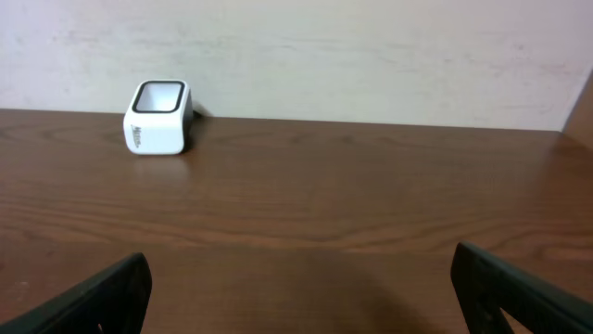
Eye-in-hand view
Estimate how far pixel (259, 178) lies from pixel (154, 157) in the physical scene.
17.7 cm
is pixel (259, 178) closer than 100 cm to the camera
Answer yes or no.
yes
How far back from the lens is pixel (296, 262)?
30.4 cm
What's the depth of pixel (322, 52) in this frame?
54.9 cm
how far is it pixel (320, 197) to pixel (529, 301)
33.3 cm
